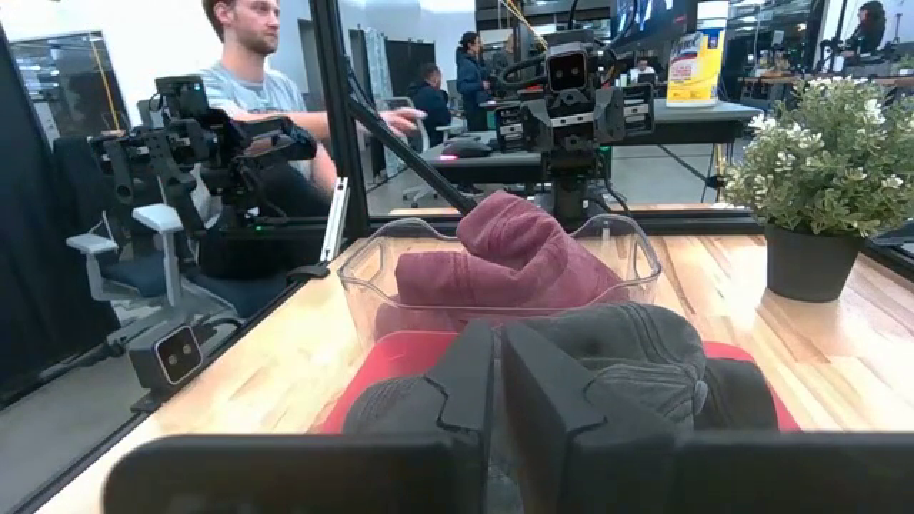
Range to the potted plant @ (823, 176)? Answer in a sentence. The estimated depth of the potted plant @ (823, 176) from the camera is 405 mm.
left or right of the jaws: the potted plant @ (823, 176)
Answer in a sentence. Measured against the claw, the potted plant @ (823, 176) lies right.
